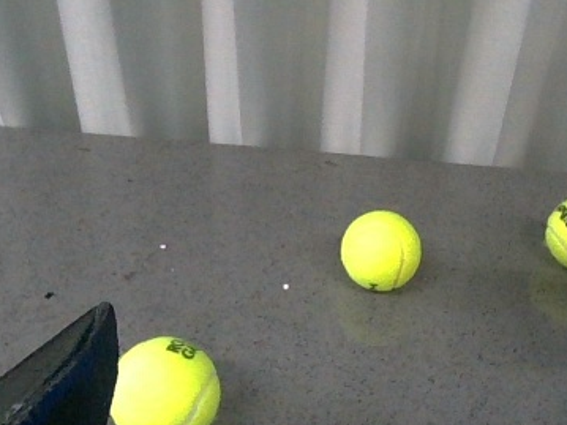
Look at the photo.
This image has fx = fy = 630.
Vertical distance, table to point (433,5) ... 178 mm
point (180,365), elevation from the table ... 59 mm
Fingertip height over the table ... 270 mm
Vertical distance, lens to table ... 341 mm
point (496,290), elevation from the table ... 0 mm
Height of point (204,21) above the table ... 147 mm
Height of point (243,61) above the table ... 109 mm
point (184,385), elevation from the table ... 53 mm
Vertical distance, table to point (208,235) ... 0 mm
